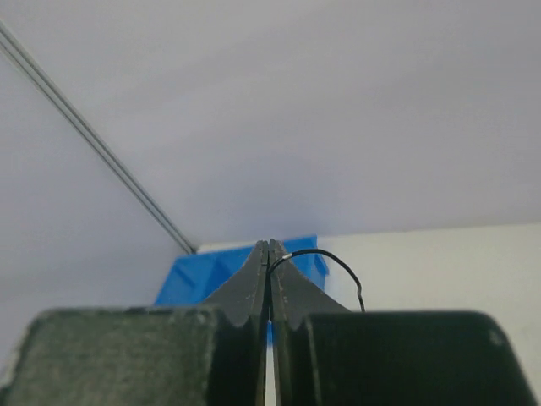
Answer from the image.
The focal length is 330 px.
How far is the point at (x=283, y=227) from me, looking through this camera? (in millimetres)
989 millimetres
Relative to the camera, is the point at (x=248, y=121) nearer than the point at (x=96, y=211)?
yes
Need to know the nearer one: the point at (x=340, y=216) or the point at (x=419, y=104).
the point at (x=419, y=104)
